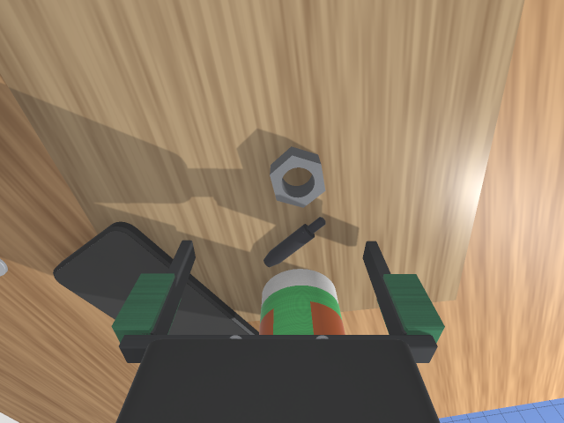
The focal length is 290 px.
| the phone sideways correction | Left 101 mm. |
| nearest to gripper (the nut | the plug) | The plug. |
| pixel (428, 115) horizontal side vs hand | Right. |
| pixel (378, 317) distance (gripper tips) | 106 mm. |
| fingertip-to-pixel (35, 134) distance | 141 mm. |
